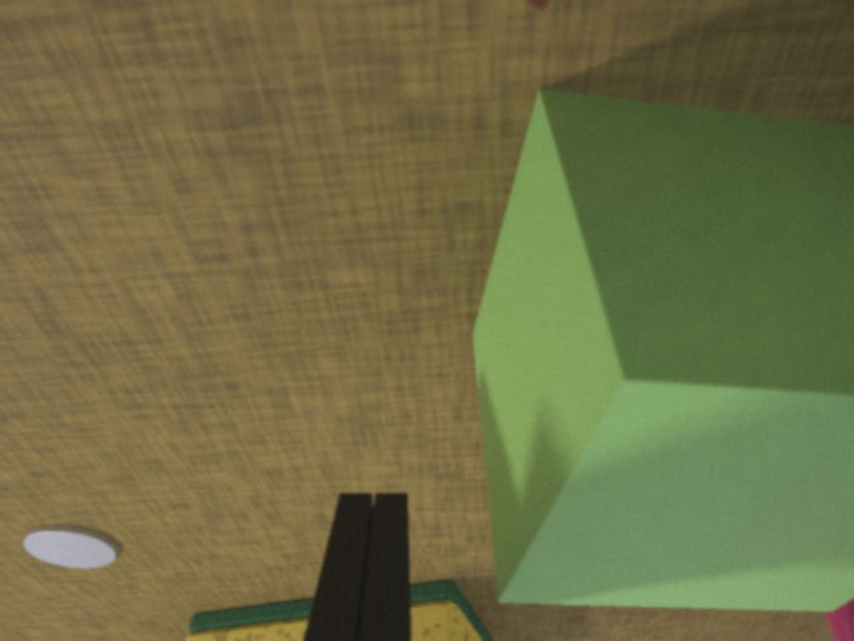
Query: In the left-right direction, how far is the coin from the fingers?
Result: Left: 92 millimeters
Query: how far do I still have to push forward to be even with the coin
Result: Approximately 48 millimeters
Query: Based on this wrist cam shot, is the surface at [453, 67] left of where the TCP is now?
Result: No
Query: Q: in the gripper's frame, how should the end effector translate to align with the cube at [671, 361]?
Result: Right: 30 millimeters, up: 52 millimeters
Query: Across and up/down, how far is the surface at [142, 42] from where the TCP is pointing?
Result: Left: 28 millimeters, up: 72 millimeters
